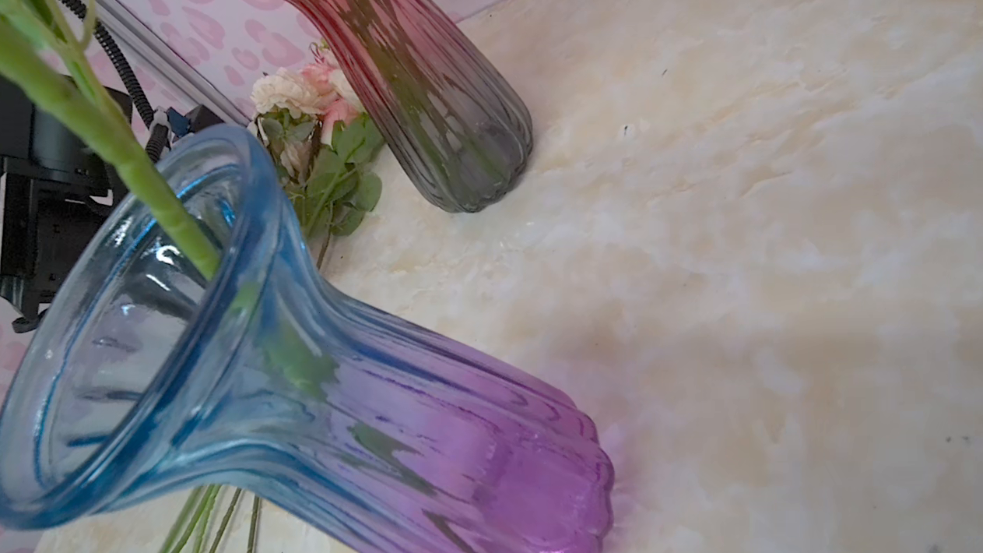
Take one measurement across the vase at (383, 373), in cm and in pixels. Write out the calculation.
Actual size ≈ 20.0 cm
Endpoints: (47, 313), (576, 408)
Size in pixels = √((576 - 47)² + (408 - 313)²) = 537 px
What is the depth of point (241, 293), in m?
0.103
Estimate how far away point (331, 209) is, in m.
0.512
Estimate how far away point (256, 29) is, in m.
0.710
